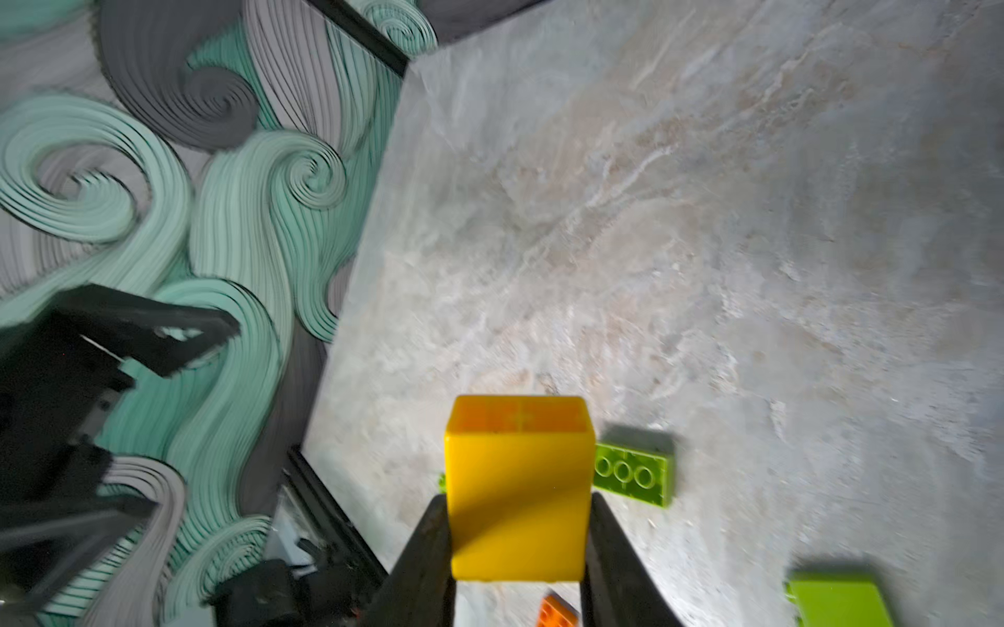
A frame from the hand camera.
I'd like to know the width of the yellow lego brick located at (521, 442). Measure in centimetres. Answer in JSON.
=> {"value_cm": 3.2}
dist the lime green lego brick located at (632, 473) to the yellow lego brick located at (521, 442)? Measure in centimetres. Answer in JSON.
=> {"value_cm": 22.4}
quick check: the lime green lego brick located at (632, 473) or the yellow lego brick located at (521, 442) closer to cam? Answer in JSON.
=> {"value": "yellow lego brick"}
